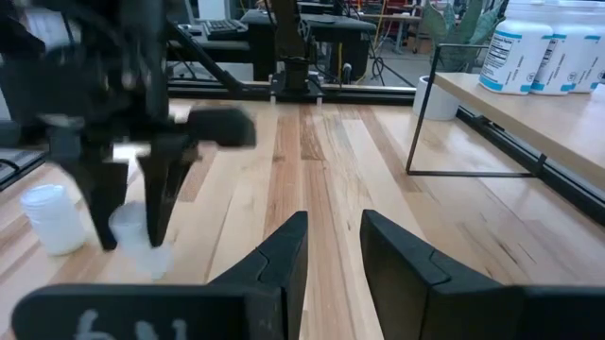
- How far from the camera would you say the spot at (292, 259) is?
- ~7 cm.
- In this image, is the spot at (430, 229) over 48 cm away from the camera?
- No.
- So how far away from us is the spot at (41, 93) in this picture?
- ~16 cm.
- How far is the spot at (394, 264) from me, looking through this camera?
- ~7 cm.
